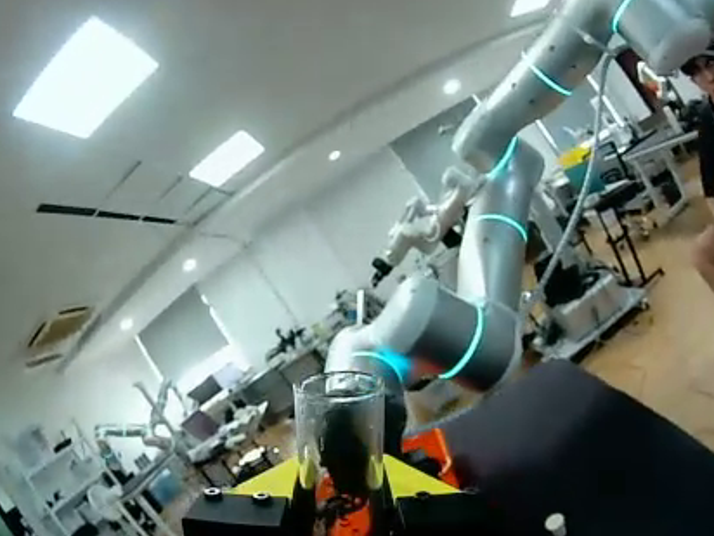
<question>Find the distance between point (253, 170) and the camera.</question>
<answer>3.61 metres.</answer>
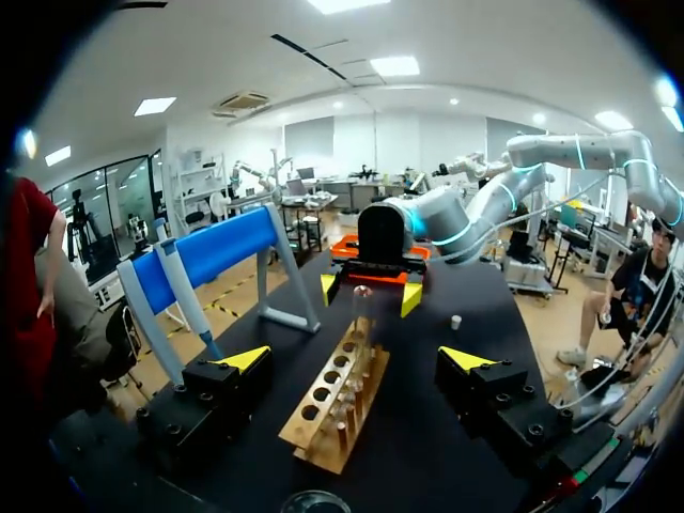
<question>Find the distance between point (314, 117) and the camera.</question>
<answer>4.73 metres.</answer>
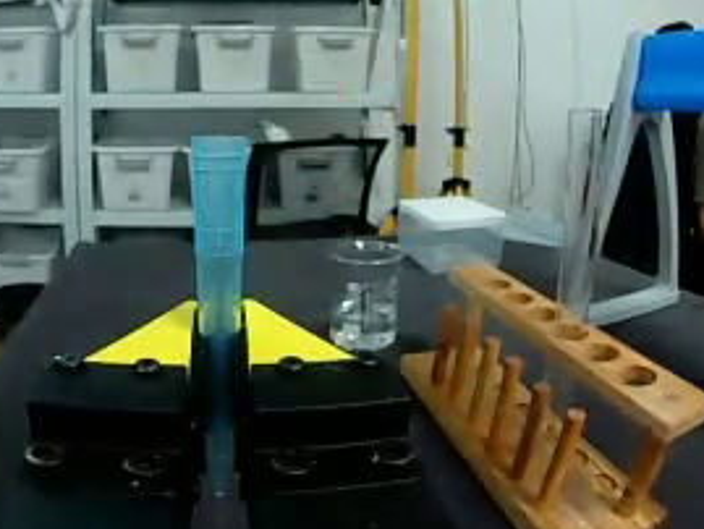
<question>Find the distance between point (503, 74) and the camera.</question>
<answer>2.59 metres.</answer>
